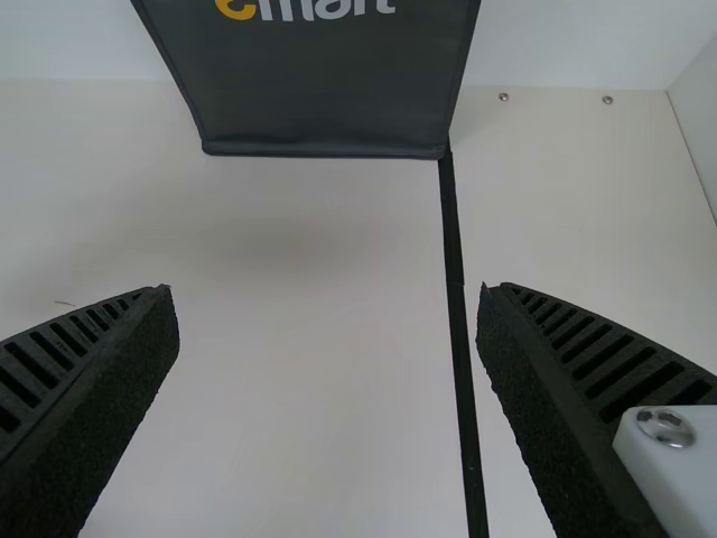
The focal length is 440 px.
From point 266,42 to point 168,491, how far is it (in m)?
0.413

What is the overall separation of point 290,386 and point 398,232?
0.203 meters

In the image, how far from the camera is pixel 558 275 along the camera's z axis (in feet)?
1.565

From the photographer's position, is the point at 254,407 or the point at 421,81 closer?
the point at 254,407

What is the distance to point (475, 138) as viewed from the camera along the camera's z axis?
556 millimetres

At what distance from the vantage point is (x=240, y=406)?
417 mm

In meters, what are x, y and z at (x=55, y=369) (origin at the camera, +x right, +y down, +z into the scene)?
(-0.055, 0.018, 0.078)

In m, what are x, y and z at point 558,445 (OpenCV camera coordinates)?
(0.034, 0.030, 0.073)

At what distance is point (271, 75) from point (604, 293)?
0.414 m

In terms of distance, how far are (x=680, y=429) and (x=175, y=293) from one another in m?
0.469

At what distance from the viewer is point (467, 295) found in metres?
0.467

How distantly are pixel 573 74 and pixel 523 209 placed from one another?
0.215 metres

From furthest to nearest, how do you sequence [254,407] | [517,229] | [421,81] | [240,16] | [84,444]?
[517,229] > [421,81] > [254,407] > [240,16] > [84,444]

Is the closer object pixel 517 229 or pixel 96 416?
pixel 96 416

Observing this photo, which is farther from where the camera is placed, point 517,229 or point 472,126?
point 472,126

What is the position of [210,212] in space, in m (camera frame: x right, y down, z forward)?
(-0.172, -0.065, 0.506)

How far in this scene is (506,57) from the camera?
1.819 feet

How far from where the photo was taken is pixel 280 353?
438 mm

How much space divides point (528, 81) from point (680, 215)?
0.253m

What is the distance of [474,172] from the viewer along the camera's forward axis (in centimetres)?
53.4

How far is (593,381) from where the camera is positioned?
7.8 cm

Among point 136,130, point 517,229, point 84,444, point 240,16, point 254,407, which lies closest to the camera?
point 84,444

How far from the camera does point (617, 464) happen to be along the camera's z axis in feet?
0.206
